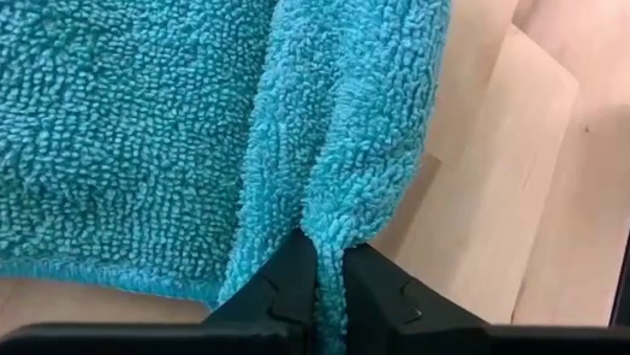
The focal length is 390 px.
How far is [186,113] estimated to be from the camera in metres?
0.106

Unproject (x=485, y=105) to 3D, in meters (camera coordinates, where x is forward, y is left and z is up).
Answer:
(0.142, -0.061, 0.026)

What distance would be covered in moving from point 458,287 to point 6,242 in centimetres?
13.1

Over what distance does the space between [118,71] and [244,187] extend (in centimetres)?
4.5

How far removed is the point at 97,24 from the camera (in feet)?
0.321

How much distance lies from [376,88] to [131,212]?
0.235ft

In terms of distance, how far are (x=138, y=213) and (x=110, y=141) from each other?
2.0 centimetres

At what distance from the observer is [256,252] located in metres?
0.104

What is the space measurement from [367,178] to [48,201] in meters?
0.079

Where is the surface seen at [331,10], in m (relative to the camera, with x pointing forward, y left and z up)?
(0.107, -0.004, 0.046)

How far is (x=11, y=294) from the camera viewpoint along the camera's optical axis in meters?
0.089

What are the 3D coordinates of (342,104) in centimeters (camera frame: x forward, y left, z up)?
(10.4, -0.7, 1.9)

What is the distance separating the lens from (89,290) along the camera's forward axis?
9.7 cm

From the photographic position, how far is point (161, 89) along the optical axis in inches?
4.07

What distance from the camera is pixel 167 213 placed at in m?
0.102

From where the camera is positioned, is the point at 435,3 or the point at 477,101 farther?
the point at 477,101

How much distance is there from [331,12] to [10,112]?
0.277 feet

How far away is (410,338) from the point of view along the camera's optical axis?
54 mm

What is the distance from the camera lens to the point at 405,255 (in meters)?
0.126

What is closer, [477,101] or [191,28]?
[191,28]
